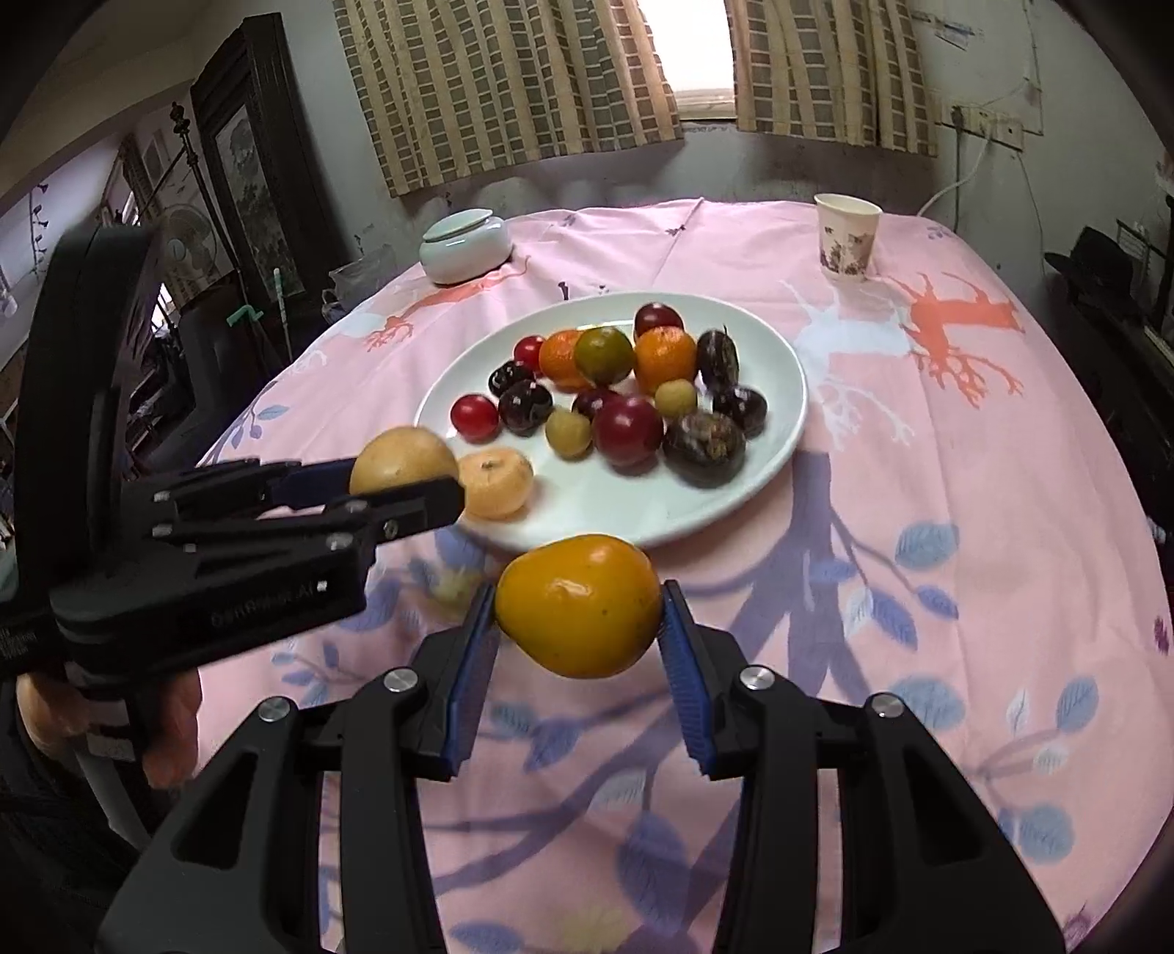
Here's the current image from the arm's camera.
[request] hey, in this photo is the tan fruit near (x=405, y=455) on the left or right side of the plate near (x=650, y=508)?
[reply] left
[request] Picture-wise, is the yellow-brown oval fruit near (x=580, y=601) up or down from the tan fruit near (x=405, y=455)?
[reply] down
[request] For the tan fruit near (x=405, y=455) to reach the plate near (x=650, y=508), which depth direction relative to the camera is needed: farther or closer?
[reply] farther
